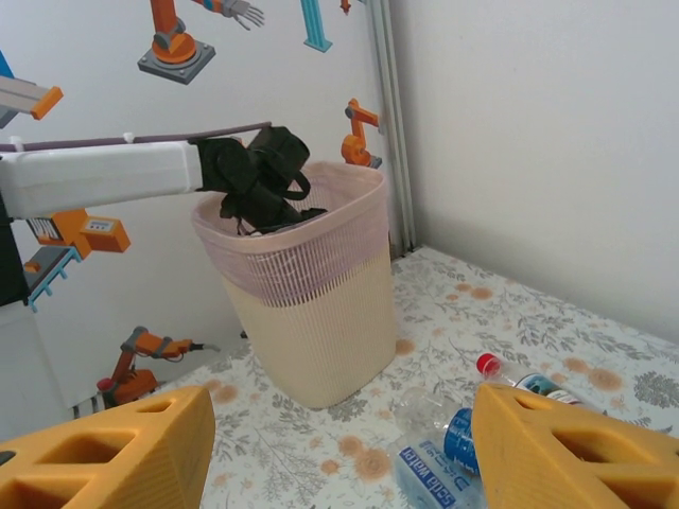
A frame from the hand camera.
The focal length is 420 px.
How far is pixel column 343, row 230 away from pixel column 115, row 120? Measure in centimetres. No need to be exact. Roughly 42 centimetres
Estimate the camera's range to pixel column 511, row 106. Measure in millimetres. Roughly 730 millimetres
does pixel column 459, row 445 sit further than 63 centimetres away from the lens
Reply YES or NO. NO
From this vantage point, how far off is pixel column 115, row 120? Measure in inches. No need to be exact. Roughly 25 inches
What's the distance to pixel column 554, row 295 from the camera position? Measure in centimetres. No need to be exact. Roughly 81 centimetres
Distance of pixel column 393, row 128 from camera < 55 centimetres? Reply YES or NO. NO
